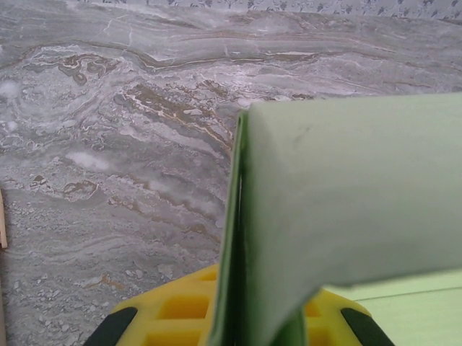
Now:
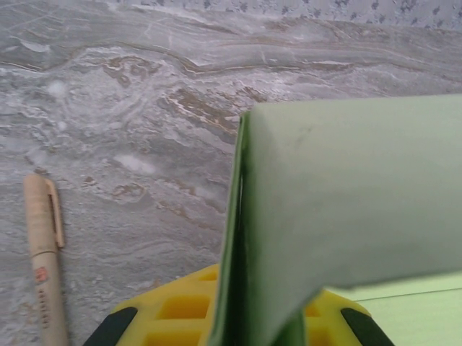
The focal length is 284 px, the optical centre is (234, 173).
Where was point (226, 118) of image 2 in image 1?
[184, 112]
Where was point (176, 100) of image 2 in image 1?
[134, 96]
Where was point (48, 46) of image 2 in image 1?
[0, 46]
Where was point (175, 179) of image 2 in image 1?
[129, 174]
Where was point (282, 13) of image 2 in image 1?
[248, 6]
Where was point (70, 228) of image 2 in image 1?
[16, 229]
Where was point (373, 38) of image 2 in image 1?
[339, 28]
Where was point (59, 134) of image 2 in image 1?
[9, 134]
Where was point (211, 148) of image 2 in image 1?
[168, 141]
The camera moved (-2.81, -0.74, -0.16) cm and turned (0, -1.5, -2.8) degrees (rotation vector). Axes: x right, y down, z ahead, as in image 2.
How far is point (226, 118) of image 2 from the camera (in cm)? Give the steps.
Match in image 1: (184, 112)
Lens distortion: small
Corrected for the turn = (184, 112) rotated by (0, 1.5, 2.8) degrees = (195, 110)
Disparity in x = 195 − 226 = -31 px
Pixels from centre = 195 − 234 = -39 px
Depth = (focal length × move right − pixels from centre × move ahead) ÷ disparity = (284 × (-2.81) − (-39) × (-0.16)) ÷ (-31) = (-798.04 − 6.24) ÷ (-31) = -804.28 ÷ (-31) = 25.9 cm
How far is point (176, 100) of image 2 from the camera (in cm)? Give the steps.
Match in image 1: (134, 96)
Lens distortion: small
Corrected for the turn = (134, 96) rotated by (0, 1.5, 2.8) degrees = (146, 92)
Disparity in x = 146 − 176 = -30 px
Pixels from centre = 146 − 234 = -88 px
Depth = (focal length × move right − pixels from centre × move ahead) ÷ disparity = (284 × (-2.81) − (-88) × (-0.16)) ÷ (-30) = (-798.04 − 14.08) ÷ (-30) = -812.12 ÷ (-30) = 27.1 cm
